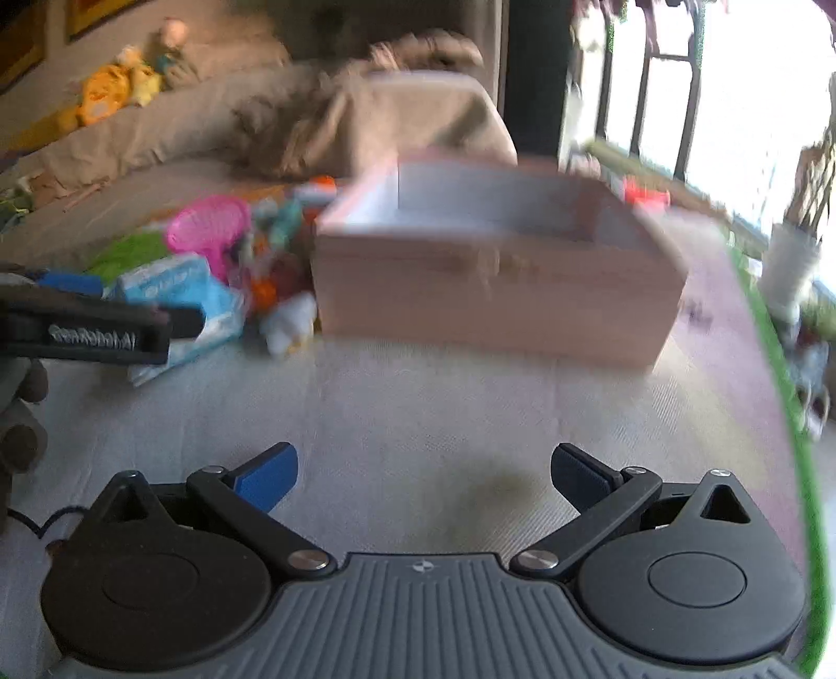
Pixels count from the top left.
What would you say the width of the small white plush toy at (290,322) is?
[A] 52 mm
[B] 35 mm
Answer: [B]
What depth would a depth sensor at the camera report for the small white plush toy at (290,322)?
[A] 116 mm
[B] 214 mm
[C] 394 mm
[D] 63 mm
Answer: [B]
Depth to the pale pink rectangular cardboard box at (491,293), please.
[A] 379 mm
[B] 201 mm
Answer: [B]
